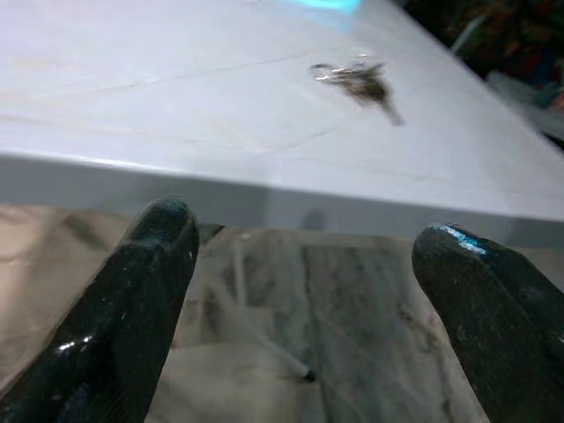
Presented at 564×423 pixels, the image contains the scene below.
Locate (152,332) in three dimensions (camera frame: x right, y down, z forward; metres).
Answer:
(-0.026, 0.023, 0.069)

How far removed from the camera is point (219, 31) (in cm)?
40.0

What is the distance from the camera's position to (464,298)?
0.261ft

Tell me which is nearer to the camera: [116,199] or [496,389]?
[496,389]

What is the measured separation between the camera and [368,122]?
0.345 m

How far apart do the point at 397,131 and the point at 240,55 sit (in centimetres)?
18.0

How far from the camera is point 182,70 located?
31.1 centimetres

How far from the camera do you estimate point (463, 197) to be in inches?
11.77

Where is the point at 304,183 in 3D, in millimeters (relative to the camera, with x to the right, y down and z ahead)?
(13, -22, 255)

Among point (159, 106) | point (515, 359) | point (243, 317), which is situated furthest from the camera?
point (243, 317)

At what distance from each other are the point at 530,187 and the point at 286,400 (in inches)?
28.65

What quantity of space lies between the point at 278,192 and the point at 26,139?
14.9 centimetres

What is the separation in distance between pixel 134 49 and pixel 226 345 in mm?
750

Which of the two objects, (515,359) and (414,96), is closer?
(515,359)

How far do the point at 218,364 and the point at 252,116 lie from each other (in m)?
0.731

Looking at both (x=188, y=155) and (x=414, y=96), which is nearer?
(x=188, y=155)

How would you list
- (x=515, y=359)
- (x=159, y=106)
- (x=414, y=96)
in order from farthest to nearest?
(x=414, y=96) > (x=159, y=106) > (x=515, y=359)

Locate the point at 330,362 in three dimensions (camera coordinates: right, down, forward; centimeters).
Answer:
(11.5, 38.6, 93.3)

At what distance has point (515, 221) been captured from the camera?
0.298 meters

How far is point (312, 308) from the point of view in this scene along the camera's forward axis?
102.2 centimetres

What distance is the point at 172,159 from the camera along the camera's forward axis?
0.736ft

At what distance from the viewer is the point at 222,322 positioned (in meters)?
0.922

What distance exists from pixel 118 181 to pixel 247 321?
0.787 metres
